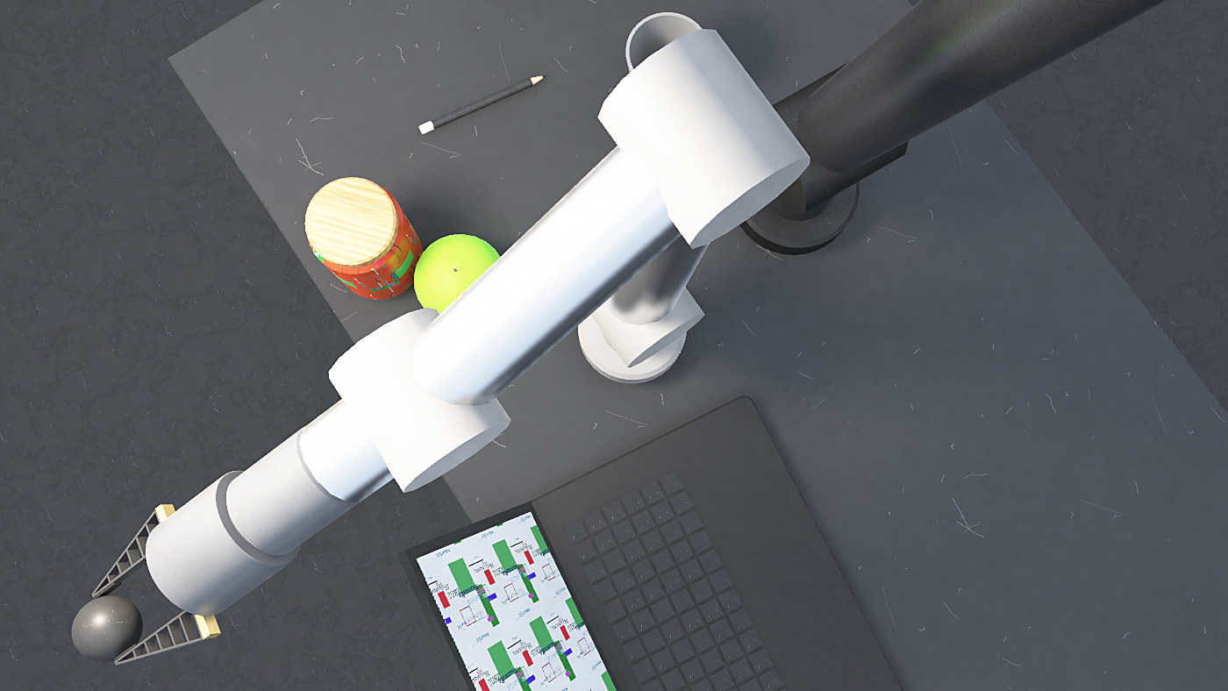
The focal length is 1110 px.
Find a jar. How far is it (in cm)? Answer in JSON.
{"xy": [363, 238], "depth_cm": 89.7}
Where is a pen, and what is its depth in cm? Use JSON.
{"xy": [479, 104], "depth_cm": 104.5}
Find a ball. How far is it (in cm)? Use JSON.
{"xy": [106, 628], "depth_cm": 71.2}
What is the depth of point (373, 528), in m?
1.87
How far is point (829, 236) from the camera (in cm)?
100.3
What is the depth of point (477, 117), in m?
1.05
